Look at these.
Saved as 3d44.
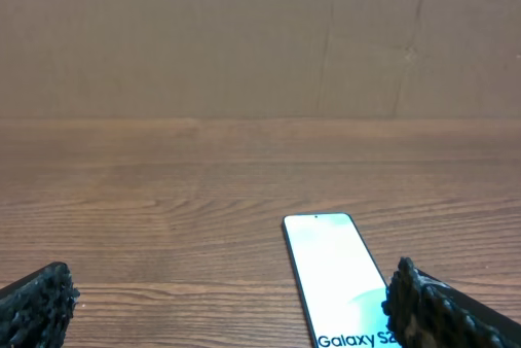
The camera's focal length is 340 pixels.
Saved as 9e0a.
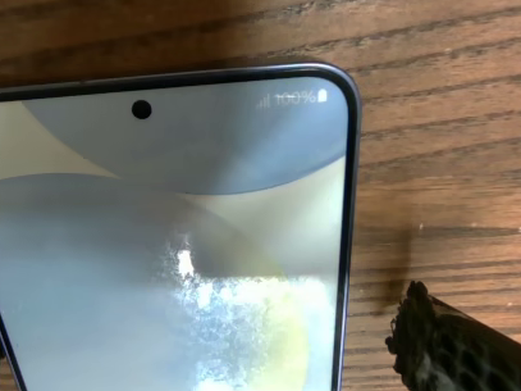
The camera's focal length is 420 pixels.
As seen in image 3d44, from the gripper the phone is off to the right.
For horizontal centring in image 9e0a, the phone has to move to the right.
